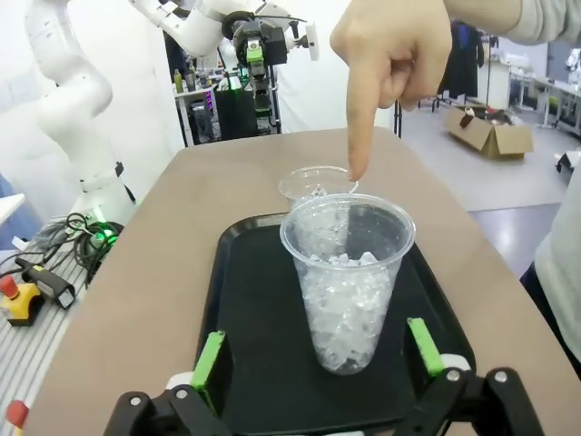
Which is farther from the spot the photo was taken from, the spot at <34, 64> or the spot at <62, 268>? I think the spot at <34, 64>.
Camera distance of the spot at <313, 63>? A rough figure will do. Its depth is about 7 feet.
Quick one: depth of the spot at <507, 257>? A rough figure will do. The spot at <507, 257> sits about 5 feet away.
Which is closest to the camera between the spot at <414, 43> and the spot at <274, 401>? Going with the spot at <414, 43>.
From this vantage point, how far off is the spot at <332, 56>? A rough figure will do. I'd estimate 7 feet.
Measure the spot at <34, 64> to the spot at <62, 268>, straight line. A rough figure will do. I'd say 6 feet.
